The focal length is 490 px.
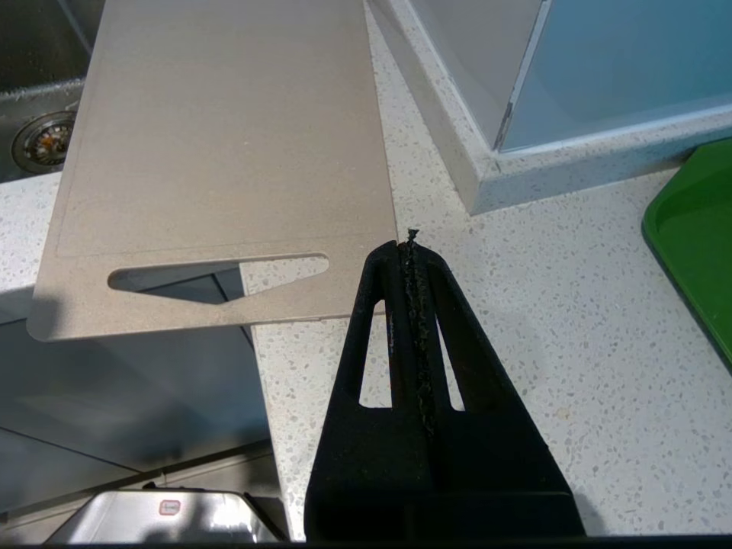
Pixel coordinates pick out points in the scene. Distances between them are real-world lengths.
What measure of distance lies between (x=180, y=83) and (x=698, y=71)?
1.264ft

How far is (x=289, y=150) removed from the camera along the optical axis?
0.38 metres

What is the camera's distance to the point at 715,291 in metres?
0.34

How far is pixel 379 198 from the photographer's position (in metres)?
0.36

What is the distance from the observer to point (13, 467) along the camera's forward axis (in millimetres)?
739

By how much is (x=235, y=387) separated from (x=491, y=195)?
0.47 m

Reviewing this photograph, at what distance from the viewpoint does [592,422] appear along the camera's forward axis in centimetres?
29.1

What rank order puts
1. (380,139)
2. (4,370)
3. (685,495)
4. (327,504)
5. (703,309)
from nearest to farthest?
(327,504) → (685,495) → (703,309) → (380,139) → (4,370)

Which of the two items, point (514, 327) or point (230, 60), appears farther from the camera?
point (230, 60)

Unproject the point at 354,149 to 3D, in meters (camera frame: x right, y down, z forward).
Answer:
(-0.009, -0.097, 0.383)

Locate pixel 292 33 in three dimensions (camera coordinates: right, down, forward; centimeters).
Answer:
(-6.7, -21.8, 44.3)

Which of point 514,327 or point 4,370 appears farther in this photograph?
point 4,370

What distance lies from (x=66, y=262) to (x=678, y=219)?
0.44 metres

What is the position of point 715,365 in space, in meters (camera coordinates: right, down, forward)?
(0.220, 0.057, 0.310)

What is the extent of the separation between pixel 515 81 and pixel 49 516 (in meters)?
1.31

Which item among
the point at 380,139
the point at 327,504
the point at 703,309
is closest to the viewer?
the point at 327,504

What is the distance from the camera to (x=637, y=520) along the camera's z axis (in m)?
0.27

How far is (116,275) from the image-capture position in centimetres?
33.5

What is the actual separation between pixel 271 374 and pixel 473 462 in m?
0.24

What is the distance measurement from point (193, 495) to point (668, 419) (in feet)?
2.64

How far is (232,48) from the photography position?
435 mm

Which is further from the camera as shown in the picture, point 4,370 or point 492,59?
point 4,370

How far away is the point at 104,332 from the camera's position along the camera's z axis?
314 millimetres
